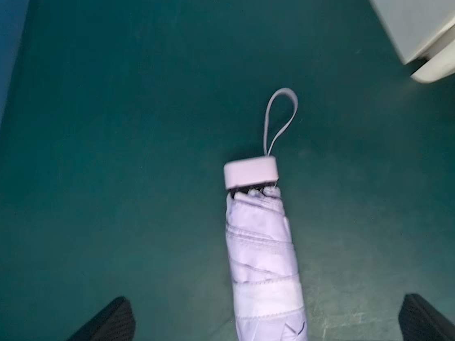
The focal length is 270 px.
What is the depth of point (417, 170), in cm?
29.3
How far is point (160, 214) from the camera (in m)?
0.301
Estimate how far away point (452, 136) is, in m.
0.295
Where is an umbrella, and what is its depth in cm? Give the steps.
Location: (270, 322)
Edge pixels: (226, 230), (289, 227)
Size in pixels = √((289 − 226)² + (230 − 227)²) = 63 px
Actual size ≈ 6.0 cm
Depth = focal length × actual size ÷ size in pixels = 270 × 6.0 ÷ 63 = 25.7 cm
